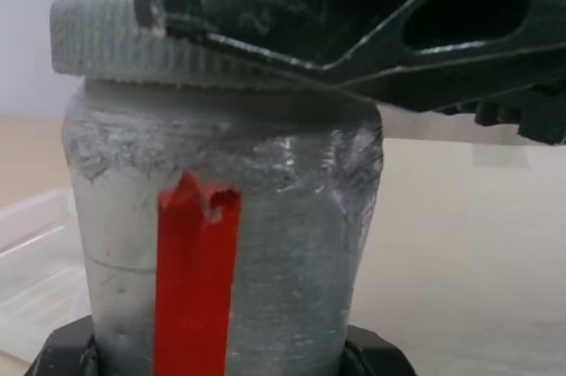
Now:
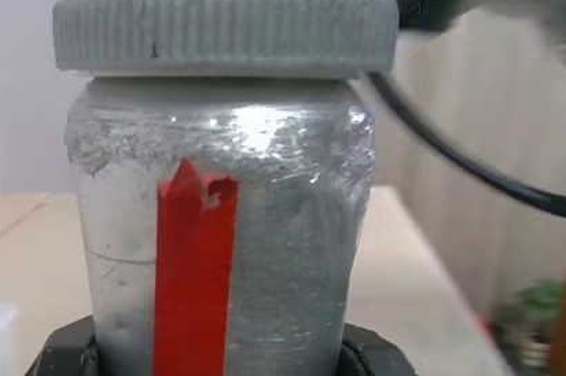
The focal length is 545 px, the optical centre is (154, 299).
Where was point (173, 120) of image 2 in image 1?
moved
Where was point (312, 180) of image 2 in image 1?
moved
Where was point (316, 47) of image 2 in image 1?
moved
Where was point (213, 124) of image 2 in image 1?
moved
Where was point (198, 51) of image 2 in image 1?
moved
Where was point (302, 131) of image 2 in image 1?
moved
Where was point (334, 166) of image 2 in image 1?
moved
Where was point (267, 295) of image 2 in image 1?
moved
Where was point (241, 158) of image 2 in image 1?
moved
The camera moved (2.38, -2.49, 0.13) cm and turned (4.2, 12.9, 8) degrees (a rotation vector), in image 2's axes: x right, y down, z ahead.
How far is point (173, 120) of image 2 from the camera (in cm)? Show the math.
In image 1: it moved, so can't triangulate
Estimated depth ≈ 6.4 cm
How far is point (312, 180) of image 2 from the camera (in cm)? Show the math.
In image 1: it moved, so can't triangulate
Estimated depth ≈ 6.5 cm
